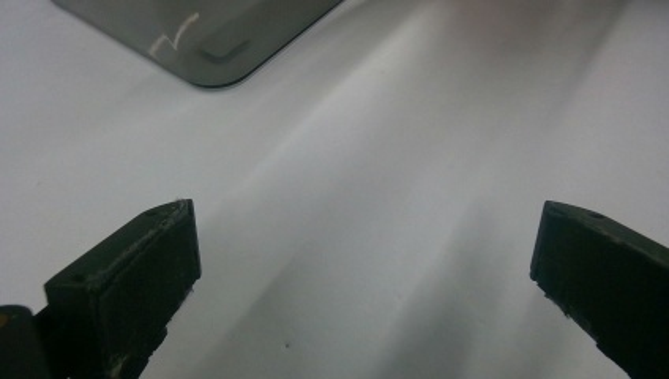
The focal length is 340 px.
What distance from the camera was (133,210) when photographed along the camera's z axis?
138 mm

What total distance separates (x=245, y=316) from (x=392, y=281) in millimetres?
53

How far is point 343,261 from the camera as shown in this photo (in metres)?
0.127

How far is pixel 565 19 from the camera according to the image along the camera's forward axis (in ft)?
0.648

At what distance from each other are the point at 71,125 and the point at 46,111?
0.018 m

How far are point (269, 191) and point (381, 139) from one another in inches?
2.16

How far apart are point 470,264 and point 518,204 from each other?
0.113 ft

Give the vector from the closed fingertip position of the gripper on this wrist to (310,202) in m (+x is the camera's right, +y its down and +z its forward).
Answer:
(-0.020, -0.002, 0.026)

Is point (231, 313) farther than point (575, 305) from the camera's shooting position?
Yes

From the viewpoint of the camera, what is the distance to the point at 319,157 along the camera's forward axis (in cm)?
15.0

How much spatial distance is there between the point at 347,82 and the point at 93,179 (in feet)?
0.407

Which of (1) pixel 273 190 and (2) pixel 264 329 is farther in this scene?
(1) pixel 273 190

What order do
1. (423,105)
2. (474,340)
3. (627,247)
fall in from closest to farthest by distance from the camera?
(627,247) → (474,340) → (423,105)

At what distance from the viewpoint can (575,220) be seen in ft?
0.240

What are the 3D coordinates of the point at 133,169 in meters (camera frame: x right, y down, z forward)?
(-0.088, -0.009, 0.148)

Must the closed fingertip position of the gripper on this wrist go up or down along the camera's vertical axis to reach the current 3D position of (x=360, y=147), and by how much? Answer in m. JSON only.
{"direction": "up", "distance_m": 0.026}

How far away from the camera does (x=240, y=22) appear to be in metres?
0.198

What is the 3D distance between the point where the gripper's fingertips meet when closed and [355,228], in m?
0.021

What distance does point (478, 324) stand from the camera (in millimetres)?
115

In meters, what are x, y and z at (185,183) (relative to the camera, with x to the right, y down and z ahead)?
(-0.063, -0.002, 0.144)

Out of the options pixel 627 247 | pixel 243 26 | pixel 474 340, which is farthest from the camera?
pixel 243 26

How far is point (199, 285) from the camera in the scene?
12.3 centimetres

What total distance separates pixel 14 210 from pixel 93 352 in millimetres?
126

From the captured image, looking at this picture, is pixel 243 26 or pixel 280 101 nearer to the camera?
pixel 280 101

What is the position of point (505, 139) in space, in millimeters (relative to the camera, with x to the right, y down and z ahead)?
(77, -23, 154)

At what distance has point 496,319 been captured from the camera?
11.6 cm

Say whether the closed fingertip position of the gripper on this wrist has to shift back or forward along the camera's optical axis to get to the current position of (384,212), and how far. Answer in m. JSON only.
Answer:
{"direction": "forward", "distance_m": 0.023}
